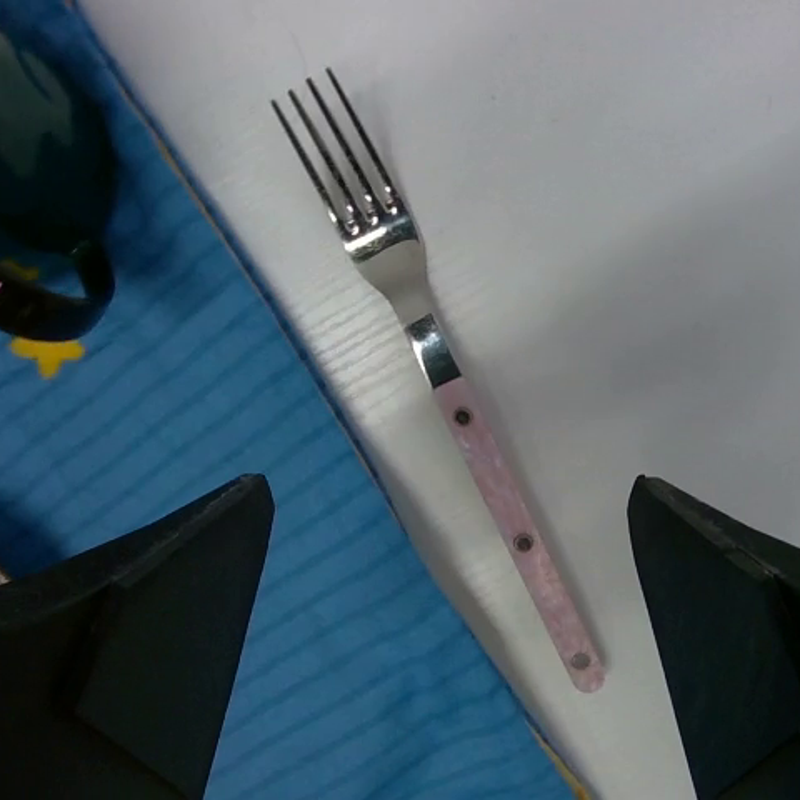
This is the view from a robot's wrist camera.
Prompt: I need the distance from the fingertips to the mug @ x=4, y=149. (Unit: centimeters) No need to be exact.
Response: It's 14 centimetres.

Prompt: Lateral offset, tool tip to the fork @ x=417, y=334? (Unit: centimeters) No need to be exact.
Response: Probably 1 centimetre left.

Prompt: how far ahead of the gripper tips is the fork @ x=417, y=334 along its axis
(Unit: centimeters) No need to be exact.
Response: Estimated 7 centimetres.

